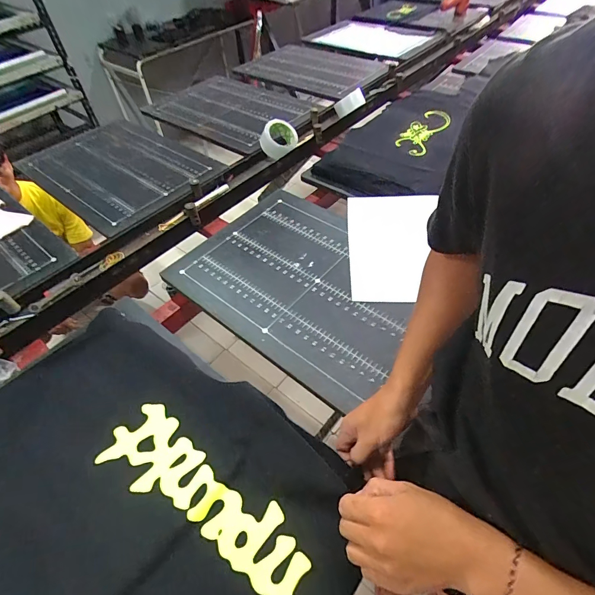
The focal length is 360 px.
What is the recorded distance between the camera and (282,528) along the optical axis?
0.427 m

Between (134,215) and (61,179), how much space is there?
0.413 metres

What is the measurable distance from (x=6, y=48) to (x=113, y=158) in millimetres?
1214

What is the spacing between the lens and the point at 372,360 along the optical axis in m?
0.618

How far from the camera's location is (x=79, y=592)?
0.400 metres

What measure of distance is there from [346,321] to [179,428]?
13.50 inches

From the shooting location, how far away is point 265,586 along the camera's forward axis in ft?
1.290

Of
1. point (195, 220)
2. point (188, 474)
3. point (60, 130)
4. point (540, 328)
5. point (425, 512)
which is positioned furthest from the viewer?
point (60, 130)

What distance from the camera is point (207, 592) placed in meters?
0.391

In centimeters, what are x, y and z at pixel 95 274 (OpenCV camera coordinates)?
(-45.5, -5.1, 79.9)

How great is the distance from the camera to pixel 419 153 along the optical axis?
98.3 cm

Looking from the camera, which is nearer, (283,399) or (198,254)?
(198,254)

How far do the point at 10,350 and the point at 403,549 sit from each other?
2.616 ft

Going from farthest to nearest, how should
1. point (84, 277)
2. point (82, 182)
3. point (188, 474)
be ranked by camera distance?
point (82, 182) > point (84, 277) > point (188, 474)

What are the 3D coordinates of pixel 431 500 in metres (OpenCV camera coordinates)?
(0.127, 0.193, 0.337)

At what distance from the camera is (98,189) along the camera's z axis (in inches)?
40.88

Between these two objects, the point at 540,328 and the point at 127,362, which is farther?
the point at 127,362

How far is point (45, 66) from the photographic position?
1.636 metres

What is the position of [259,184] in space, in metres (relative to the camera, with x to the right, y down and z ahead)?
(-0.110, -0.326, 1.021)

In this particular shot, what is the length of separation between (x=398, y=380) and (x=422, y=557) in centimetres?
18.3

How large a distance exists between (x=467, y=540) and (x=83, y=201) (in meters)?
1.115

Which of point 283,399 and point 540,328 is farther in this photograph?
point 283,399

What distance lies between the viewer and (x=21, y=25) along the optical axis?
62.50 inches
